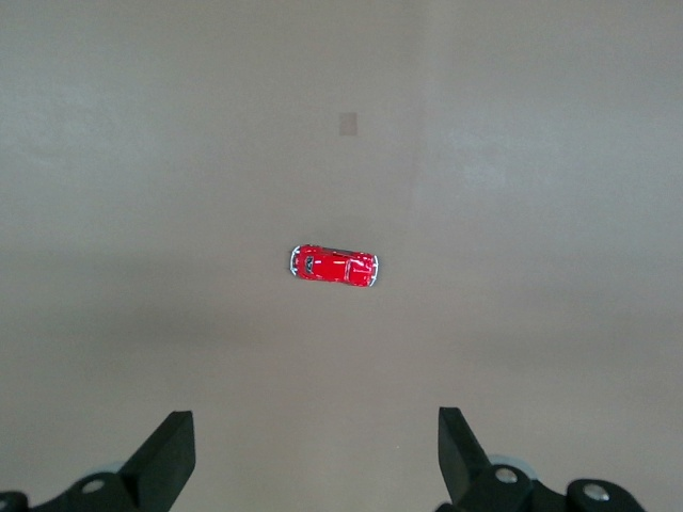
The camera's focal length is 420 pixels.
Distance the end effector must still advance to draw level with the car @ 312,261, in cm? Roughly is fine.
38 cm
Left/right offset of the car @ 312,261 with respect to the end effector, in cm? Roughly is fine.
3 cm left
